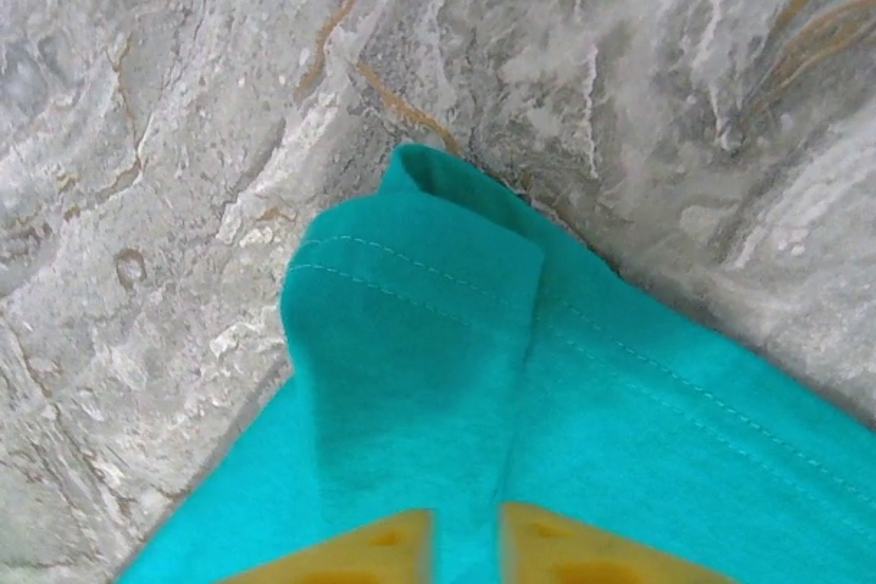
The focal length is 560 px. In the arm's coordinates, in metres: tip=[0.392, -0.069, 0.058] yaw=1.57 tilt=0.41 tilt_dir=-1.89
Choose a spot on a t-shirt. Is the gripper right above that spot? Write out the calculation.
T-shirt: pixel (475, 390)
Going straight down, the gripper lands at: (523, 438)
Offset right in the image ≈ -0.006 m
Offset up in the image ≈ 0.017 m
Image right, in the arm's axes = (cos(yaw), sin(yaw)) = (cos(1.57), sin(1.57)) = (0.001, 1.000)
Image up, in the arm's axes = (-sin(yaw), cos(yaw)) = (-1.000, 0.001)
Move = offset right × image right + offset up × image up = -0.006 × (0.001, 1.000) + 0.017 × (-1.000, 0.001) = (-0.017, -0.006) m
New position = tip + move = (0.392, -0.069) + (-0.017, -0.006) = (0.375, -0.075) m
Length of the move = √((-0.017)² + (-0.006)²) = 0.018 m
Lined up (within 0.02 m)? 0.018 < 0.02, so yes
